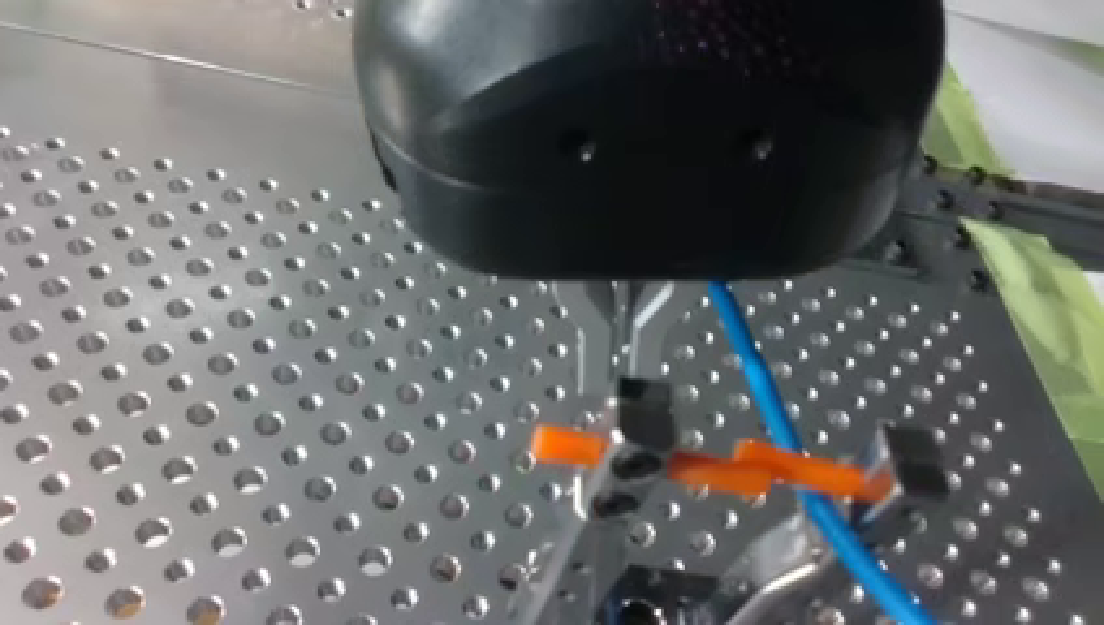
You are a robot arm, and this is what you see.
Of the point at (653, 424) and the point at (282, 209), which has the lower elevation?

the point at (282, 209)

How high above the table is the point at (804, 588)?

14.6cm

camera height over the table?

22.1cm

